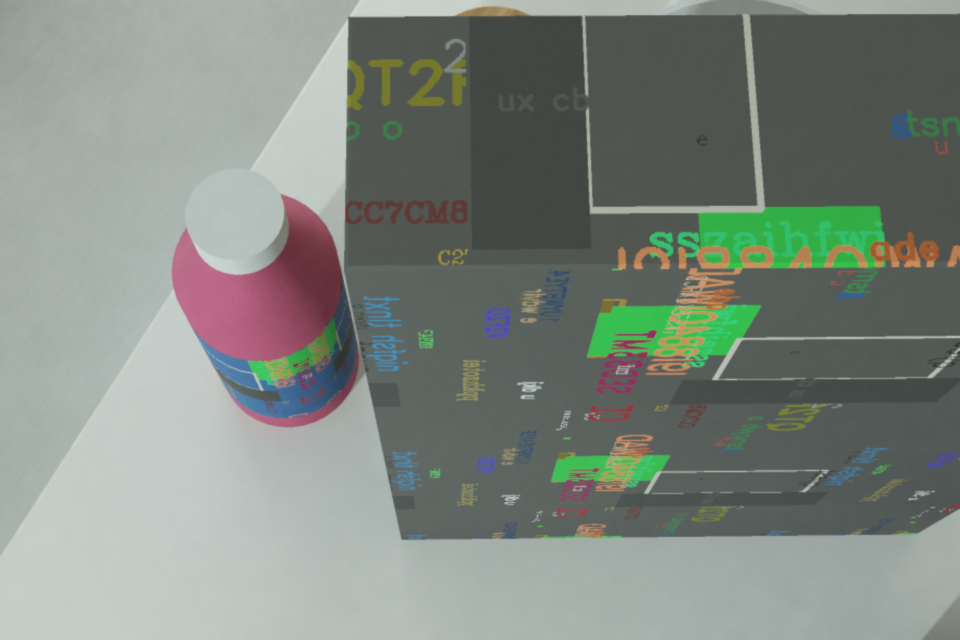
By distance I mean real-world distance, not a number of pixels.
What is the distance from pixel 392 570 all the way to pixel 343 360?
0.281ft

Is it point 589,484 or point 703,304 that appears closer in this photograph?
point 703,304

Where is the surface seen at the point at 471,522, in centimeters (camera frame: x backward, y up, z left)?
(-54.2, -7.4, 0.3)

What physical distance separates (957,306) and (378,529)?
0.313 metres

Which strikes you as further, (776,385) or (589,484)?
(589,484)

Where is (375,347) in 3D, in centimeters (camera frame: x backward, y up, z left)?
(-33.4, -0.6, 2.4)

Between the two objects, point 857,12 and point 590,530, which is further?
point 857,12

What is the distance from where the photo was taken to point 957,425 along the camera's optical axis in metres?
0.411

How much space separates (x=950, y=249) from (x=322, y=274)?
0.245 m

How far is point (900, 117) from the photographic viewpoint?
29.7 cm

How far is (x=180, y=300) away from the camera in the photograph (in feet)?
1.606

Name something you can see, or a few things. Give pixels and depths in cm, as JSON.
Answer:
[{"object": "box", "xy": [658, 271], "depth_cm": 28.8}]

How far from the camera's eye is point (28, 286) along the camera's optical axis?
151.5 cm

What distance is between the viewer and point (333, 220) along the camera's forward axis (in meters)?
0.618

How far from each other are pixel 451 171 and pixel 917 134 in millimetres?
93

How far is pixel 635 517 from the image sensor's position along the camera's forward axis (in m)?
0.537

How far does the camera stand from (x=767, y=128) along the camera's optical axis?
29.6cm

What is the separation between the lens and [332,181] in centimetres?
62.4
